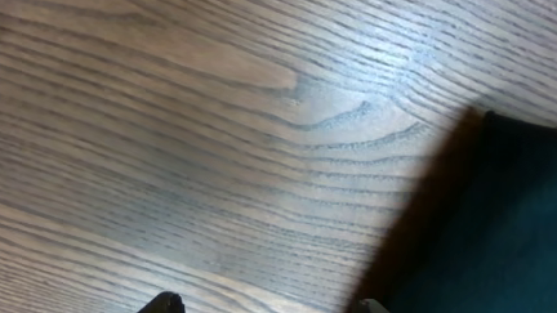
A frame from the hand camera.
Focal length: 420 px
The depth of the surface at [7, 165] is 21.8 centimeters.
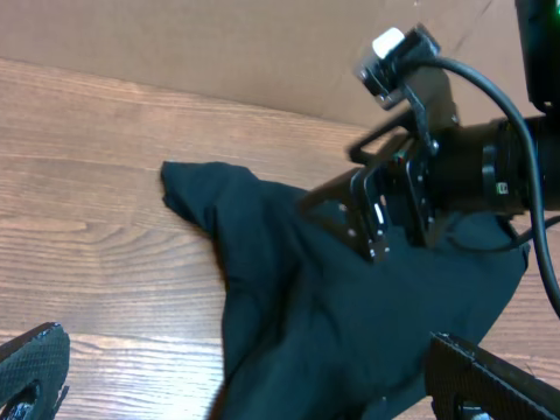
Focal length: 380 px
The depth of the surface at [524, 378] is 7.1 centimeters.
